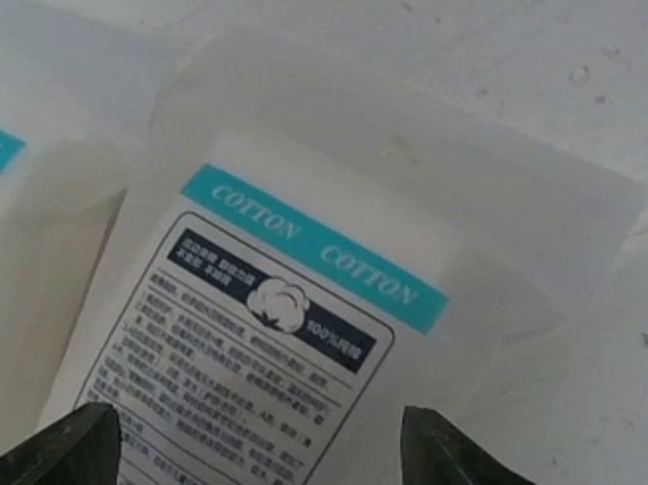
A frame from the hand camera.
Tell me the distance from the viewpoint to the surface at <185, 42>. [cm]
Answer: approximately 20.5 centimetres
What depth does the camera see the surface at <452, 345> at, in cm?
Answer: approximately 15.6 centimetres
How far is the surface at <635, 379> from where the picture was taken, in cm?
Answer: approximately 17.1 centimetres
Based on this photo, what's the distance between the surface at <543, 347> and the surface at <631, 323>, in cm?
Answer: approximately 1.9 centimetres
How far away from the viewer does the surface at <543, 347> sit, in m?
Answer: approximately 0.177 metres
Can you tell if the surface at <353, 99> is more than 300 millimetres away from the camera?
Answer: no
